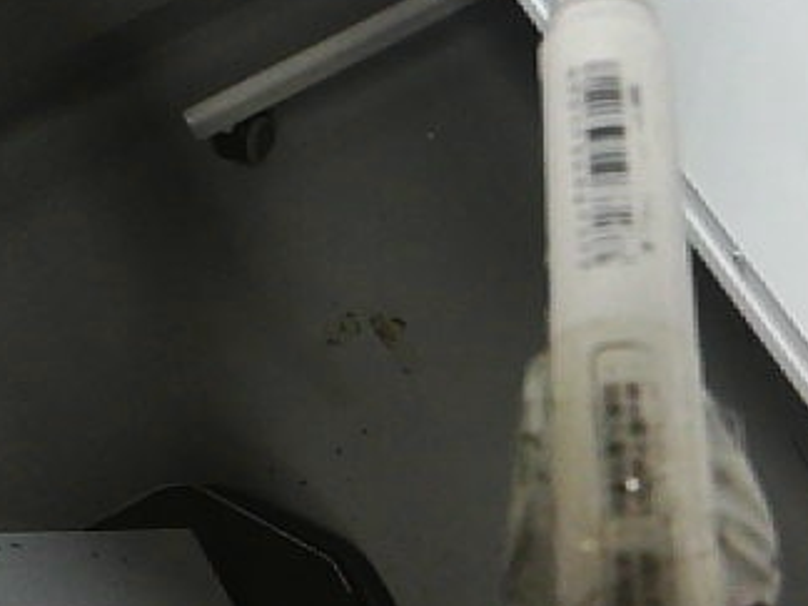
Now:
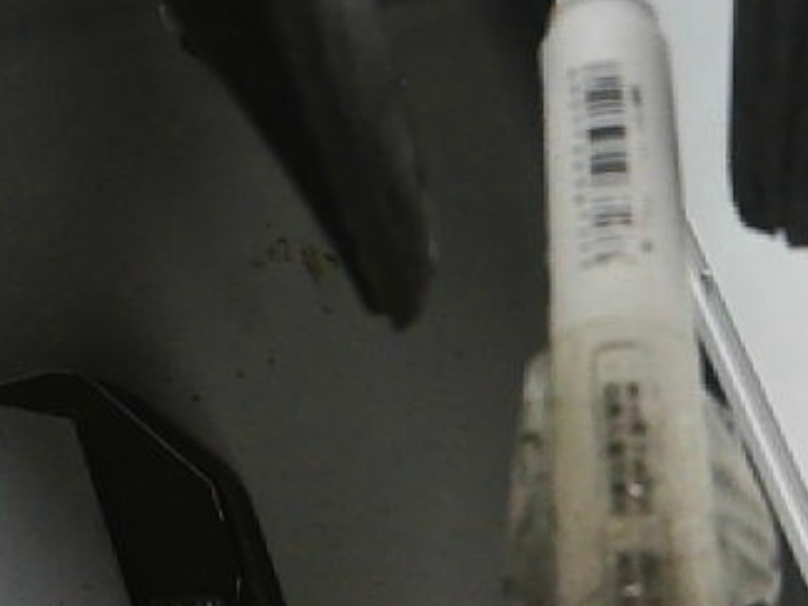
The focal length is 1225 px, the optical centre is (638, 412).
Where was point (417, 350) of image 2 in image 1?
[499, 390]
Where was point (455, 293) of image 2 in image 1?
[523, 326]
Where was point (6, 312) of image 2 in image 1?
[111, 441]
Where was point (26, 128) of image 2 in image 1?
[92, 264]
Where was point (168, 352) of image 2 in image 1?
[267, 445]
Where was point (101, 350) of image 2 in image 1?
[204, 457]
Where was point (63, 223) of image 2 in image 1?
[145, 345]
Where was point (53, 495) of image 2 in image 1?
[186, 603]
